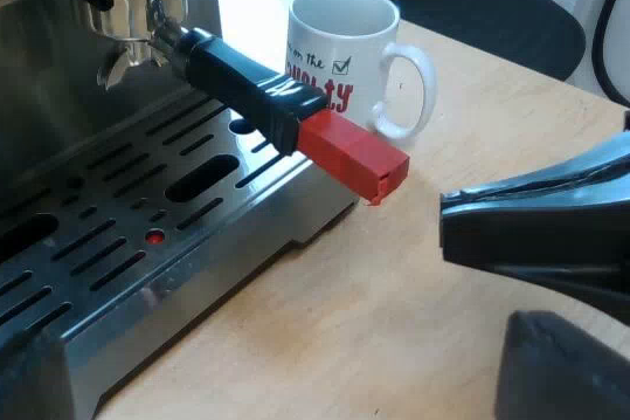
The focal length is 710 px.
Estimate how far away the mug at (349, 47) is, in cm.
52.2
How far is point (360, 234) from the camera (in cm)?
48.0
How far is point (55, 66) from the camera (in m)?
0.402
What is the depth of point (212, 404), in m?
0.379
